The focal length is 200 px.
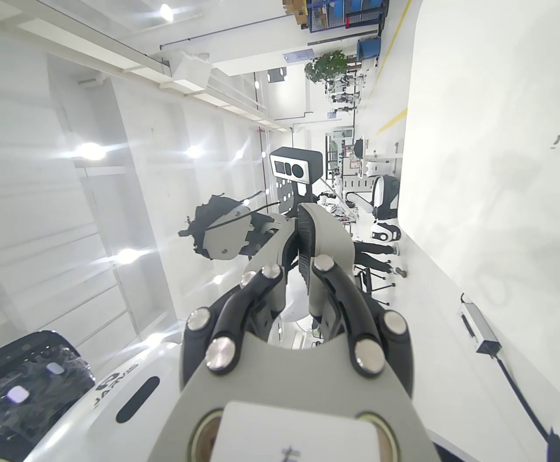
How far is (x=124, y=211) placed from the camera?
3.798m

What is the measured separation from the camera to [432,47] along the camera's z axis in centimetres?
42.0

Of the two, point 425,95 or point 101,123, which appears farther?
point 101,123

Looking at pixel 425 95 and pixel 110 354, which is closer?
pixel 425 95

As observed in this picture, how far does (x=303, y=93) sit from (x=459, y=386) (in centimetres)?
773.5

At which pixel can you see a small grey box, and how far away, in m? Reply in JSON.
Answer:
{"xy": [479, 327], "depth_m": 1.128}

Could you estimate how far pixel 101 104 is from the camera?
11.728ft

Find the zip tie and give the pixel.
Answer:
(245, 214)

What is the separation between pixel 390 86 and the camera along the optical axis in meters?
3.391

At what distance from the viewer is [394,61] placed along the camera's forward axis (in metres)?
3.188

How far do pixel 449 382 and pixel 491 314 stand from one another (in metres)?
2.022

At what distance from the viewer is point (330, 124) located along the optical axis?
6.981 m

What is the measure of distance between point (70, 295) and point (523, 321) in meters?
5.082

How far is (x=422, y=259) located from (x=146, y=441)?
2415 millimetres

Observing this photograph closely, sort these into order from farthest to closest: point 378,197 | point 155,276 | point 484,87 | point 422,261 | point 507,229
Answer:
point 155,276
point 378,197
point 422,261
point 484,87
point 507,229

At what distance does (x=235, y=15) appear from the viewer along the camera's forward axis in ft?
12.536

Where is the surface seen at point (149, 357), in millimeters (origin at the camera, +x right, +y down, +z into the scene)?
(-304, 292, 403)

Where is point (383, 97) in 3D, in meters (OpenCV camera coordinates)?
(1.675, -2.288, 3.744)

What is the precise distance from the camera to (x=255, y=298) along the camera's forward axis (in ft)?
0.256
